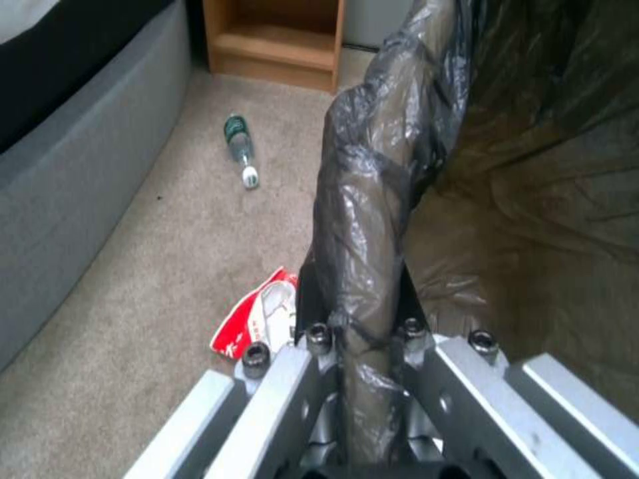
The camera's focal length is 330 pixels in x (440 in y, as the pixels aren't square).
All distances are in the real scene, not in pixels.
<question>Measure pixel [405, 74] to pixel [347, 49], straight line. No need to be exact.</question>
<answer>About 1282 millimetres, straight-line.</answer>
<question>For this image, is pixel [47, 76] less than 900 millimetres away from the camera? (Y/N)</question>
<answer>Y</answer>
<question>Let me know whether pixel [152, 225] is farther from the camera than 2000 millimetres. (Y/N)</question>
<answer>N</answer>
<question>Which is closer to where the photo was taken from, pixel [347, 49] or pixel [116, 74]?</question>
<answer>Pixel [116, 74] sits closer.</answer>
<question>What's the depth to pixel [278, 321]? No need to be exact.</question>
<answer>Pixel [278, 321] sits about 542 millimetres away.</answer>
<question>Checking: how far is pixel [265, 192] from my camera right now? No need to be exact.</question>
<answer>Pixel [265, 192] sits about 775 millimetres away.</answer>
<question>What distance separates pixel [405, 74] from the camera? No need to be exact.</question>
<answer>Around 126 millimetres.</answer>
